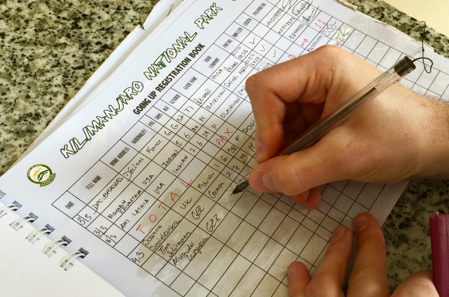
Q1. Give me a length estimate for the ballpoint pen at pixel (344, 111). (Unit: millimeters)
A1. I'd put the ballpoint pen at pixel (344, 111) at 133 millimeters.

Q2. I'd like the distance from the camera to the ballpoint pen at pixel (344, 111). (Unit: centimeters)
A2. Its depth is about 25.7 centimeters.

